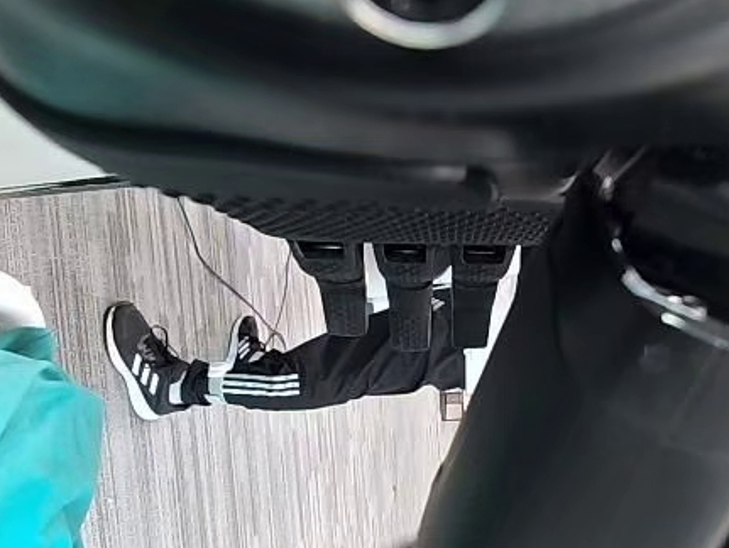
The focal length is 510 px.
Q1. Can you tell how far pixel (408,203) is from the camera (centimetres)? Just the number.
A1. 7.0

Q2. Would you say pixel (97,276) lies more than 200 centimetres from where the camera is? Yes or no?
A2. No.

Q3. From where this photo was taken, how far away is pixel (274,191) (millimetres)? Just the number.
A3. 70

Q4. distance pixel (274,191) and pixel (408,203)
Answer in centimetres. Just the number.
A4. 1.7

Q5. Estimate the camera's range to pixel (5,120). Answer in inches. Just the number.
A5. 7.4

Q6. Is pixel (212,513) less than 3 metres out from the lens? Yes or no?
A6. Yes.

